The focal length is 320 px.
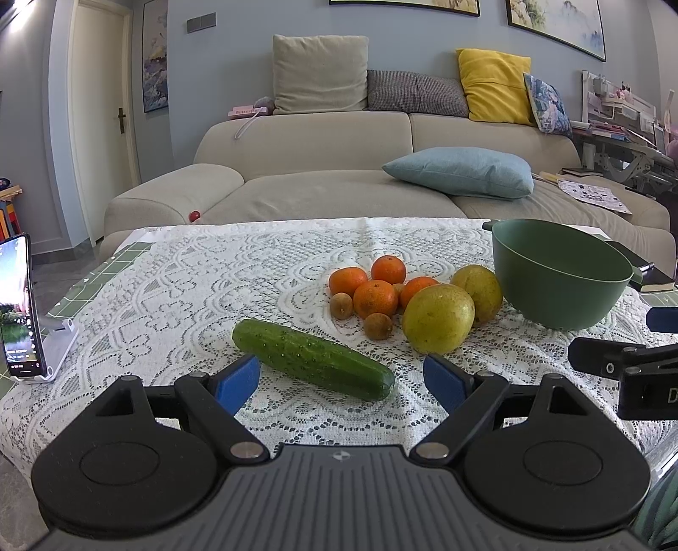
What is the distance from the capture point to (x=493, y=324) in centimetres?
32.2

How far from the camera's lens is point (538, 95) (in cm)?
115.4

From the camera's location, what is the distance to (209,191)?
96.0 centimetres

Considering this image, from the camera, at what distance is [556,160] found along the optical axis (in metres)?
1.264

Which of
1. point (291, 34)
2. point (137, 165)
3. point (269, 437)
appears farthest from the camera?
point (137, 165)

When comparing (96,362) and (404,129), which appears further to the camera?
(404,129)

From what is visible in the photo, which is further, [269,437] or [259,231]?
[259,231]

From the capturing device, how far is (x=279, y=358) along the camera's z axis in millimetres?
249

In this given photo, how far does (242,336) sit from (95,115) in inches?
110.83

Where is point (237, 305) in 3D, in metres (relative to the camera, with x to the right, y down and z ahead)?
(-0.125, 0.027, 0.370)

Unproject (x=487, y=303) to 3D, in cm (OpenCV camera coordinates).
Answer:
(14.5, 2.0, 29.0)

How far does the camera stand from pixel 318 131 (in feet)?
4.163

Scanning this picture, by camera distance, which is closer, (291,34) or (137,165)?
(291,34)

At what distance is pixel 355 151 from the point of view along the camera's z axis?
50.42 inches

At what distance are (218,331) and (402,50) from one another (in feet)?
5.172

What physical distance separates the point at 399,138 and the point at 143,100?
2.433 meters

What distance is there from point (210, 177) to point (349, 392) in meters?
1.058

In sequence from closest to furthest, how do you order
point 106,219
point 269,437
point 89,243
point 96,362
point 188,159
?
point 269,437 < point 96,362 < point 106,219 < point 188,159 < point 89,243

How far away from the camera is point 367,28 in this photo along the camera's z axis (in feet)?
3.876

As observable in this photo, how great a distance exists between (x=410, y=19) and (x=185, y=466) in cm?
179.3

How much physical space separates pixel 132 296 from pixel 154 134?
8.887 feet

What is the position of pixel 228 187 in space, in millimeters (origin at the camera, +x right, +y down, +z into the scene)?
(-420, -359, 1092)

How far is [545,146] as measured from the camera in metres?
1.247
